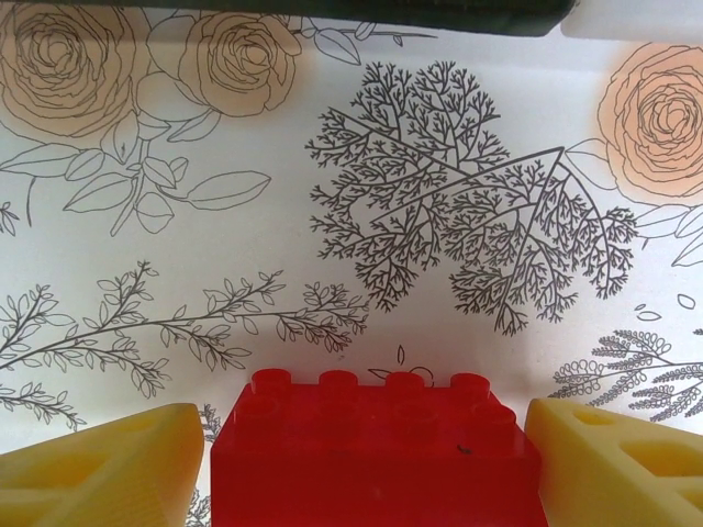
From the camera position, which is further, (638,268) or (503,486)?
(638,268)

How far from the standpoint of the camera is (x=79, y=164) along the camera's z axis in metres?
0.102

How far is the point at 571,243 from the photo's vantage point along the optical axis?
0.351 feet

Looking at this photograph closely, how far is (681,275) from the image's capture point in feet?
0.357

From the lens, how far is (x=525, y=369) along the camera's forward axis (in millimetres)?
112

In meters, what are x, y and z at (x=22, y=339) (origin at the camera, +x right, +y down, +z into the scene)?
(-0.085, 0.019, 0.107)

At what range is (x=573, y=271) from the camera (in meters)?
0.108

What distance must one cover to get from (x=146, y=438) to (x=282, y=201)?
58 mm

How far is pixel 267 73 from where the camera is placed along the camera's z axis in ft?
0.327

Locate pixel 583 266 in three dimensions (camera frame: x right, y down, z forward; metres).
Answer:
(0.058, 0.001, 0.108)

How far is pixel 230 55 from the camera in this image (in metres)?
0.099

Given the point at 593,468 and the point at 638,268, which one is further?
the point at 638,268

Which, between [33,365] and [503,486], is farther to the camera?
[33,365]

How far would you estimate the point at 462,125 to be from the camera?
4.04 inches

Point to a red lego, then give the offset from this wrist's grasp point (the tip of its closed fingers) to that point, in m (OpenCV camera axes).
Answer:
(374, 456), offset (0.002, 0.003, -0.012)

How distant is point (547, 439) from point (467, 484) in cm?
1.8

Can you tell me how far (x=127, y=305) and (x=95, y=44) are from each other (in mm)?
62

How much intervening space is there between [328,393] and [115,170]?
0.074m
